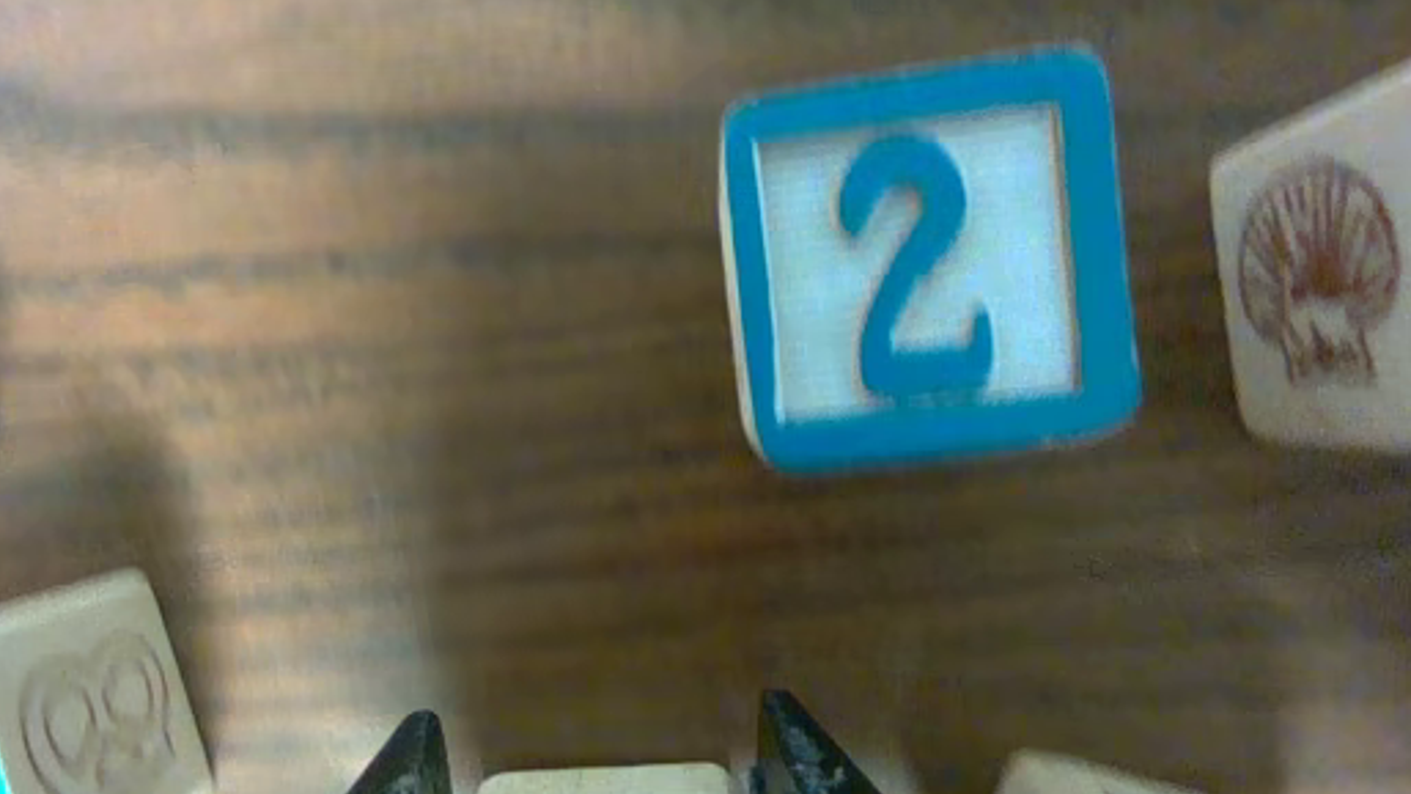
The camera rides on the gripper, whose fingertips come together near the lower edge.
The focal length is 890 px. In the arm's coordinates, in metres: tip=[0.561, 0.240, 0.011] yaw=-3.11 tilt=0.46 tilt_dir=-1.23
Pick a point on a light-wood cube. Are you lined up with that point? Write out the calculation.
Light-wood cube: at (1340, 185)
Where the gripper would land: (576, 784)
Gap right in the picture ≈ 0.066 m
Gap up in the picture ≈ 0.058 m
Picture right, in the arm's axes = (cos(yaw), sin(yaw)) = (cos(-3.11), sin(-3.11)) = (-1.000, -0.032)
Picture up, in the arm's axes = (-sin(yaw), cos(yaw)) = (0.032, -1.000)
Move = gap right × picture right + gap up × picture up = 0.066 × (-1.000, -0.032) + 0.058 × (0.032, -1.000) = (-0.064, -0.060) m
Target = tip + move = (0.561, 0.240) + (-0.064, -0.060) = (0.497, 0.180) m
Length of the move = √((-0.064)² + (-0.060)²) = 0.088 m
Lined up (within 0.02 m)? 0.088 ≥ 0.02, so no
